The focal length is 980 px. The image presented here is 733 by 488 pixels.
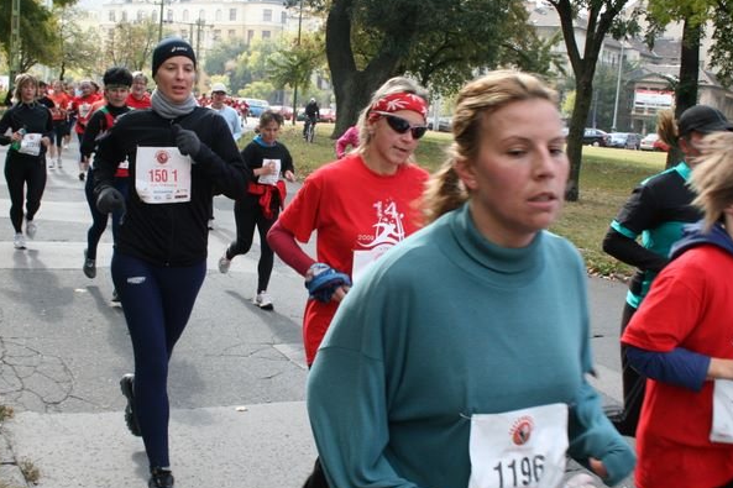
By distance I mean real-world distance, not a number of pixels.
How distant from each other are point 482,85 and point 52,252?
9567 millimetres

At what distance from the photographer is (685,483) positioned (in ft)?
10.3

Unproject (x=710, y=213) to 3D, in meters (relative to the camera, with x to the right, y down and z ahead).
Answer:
(1.16, -0.10, 3.35)

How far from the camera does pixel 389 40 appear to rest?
31.3 meters

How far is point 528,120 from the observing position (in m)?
2.08

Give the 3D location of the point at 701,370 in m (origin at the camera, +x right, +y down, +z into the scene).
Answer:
(1.05, 0.40, 3.10)

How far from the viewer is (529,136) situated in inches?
81.5

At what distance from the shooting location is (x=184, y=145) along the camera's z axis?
4.53 m

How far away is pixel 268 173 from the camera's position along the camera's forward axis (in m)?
9.57

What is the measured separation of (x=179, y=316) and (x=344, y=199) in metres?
1.07

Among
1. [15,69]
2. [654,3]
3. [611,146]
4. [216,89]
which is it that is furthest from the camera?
[611,146]

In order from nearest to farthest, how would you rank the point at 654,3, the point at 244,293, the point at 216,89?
the point at 244,293 < the point at 216,89 < the point at 654,3

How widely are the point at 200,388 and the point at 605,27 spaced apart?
55.9 ft

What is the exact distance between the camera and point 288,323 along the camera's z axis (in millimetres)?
8577

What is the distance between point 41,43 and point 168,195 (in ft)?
166

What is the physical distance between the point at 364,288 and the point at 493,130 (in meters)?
0.44

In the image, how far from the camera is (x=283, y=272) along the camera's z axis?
10947 millimetres

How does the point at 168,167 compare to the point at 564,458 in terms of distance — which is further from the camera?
the point at 168,167

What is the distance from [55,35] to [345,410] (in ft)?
193

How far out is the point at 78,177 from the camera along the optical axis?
64.5ft

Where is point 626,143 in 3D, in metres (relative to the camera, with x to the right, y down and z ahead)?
(20.36, -7.86, 77.53)

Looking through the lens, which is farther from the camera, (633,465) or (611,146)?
(611,146)

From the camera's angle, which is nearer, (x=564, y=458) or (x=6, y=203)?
(x=564, y=458)
